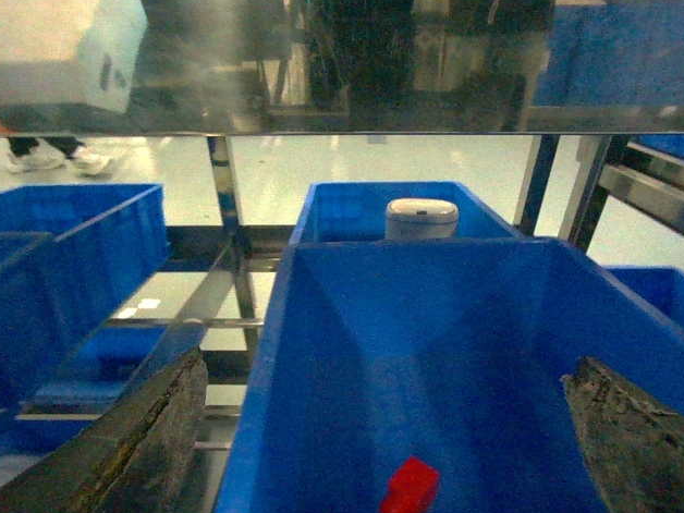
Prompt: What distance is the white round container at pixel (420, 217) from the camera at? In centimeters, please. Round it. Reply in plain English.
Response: The camera is separated from the white round container at pixel (420, 217) by 79 centimeters.

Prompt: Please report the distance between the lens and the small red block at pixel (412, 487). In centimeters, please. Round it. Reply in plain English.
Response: The small red block at pixel (412, 487) is at a depth of 38 centimeters.

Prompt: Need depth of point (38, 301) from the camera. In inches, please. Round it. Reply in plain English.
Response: From the viewpoint of this photo, point (38, 301) is 22 inches away.

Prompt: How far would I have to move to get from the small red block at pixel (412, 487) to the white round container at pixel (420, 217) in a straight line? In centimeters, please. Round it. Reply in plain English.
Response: The small red block at pixel (412, 487) and the white round container at pixel (420, 217) are 51 centimeters apart.

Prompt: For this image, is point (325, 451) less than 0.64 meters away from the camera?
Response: Yes.

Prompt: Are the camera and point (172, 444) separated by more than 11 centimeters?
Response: No.

